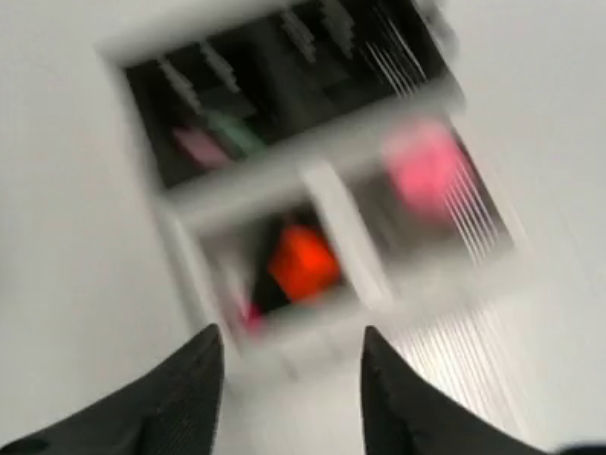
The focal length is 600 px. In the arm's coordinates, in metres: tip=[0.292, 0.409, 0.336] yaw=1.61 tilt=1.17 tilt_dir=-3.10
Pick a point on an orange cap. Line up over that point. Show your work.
Orange cap: at (304, 258)
Spot straight below the gripper: (313, 410)
Offset right in the picture ≈ -0.003 m
Offset up in the picture ≈ 0.080 m
Picture right, in the arm's axes = (cos(yaw), sin(yaw)) = (cos(1.61), sin(1.61)) = (-0.039, 0.999)
Picture up, in the arm's axes = (-sin(yaw), cos(yaw)) = (-0.999, -0.039)
Move = offset right × picture right + offset up × picture up = -0.003 × (-0.039, 0.999) + 0.080 × (-0.999, -0.039) = (-0.080, -0.006) m
Goal = tip + move = (0.292, 0.409) + (-0.080, -0.006) = (0.212, 0.403) m
Distance to move = √((-0.080)² + (-0.006)²) = 0.080 m
Lined up before the move (within 0.02 m)? 0.080 ≥ 0.02, so no
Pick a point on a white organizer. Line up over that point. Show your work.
White organizer: at (347, 295)
Spot straight below the gripper: (313, 410)
Offset right in the picture ≈ 0.021 m
Offset up in the picture ≈ 0.058 m
Picture right, in the arm's axes = (cos(yaw), sin(yaw)) = (cos(1.61), sin(1.61)) = (-0.039, 0.999)
Picture up, in the arm's axes = (-sin(yaw), cos(yaw)) = (-0.999, -0.039)
Move = offset right × picture right + offset up × picture up = 0.021 × (-0.039, 0.999) + 0.058 × (-0.999, -0.039) = (-0.059, 0.019) m
Goal = tip + move = (0.292, 0.409) + (-0.059, 0.019) = (0.233, 0.428) m
Distance to move = √((-0.059)² + 0.019²) = 0.062 m
Lined up before the move (within 0.02 m)? 0.062 ≥ 0.02, so no
